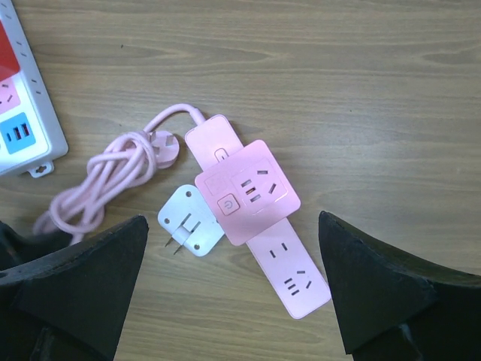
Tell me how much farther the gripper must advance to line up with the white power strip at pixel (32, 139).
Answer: 5.6 inches
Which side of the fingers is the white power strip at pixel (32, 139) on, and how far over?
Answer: Left: 8.0 inches
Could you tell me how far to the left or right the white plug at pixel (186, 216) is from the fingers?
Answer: Left: 2.0 inches
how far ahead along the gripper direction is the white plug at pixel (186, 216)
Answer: 3.3 inches
